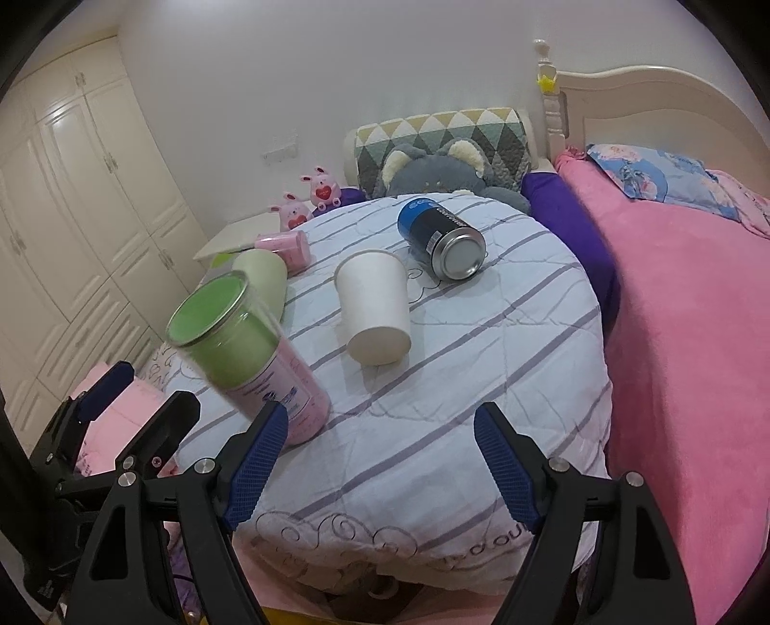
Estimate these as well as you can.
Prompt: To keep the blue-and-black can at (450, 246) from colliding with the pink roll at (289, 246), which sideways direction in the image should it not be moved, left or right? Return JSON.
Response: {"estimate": "left"}

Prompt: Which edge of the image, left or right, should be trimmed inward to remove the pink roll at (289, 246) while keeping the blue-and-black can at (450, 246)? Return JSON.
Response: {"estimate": "left"}

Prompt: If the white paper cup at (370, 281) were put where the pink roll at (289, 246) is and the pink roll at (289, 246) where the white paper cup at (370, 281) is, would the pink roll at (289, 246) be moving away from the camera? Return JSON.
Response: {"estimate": "no"}

